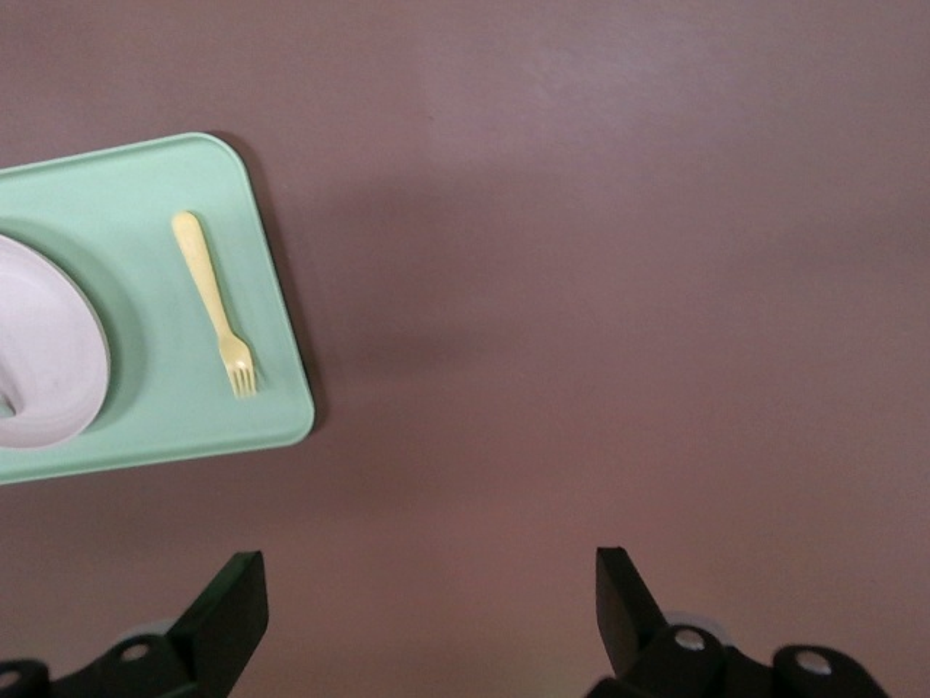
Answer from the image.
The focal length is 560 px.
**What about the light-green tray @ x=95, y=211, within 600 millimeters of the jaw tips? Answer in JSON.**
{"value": true}

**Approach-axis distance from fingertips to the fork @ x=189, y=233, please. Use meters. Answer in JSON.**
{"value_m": 0.296}

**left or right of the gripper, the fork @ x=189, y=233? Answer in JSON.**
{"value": "left"}

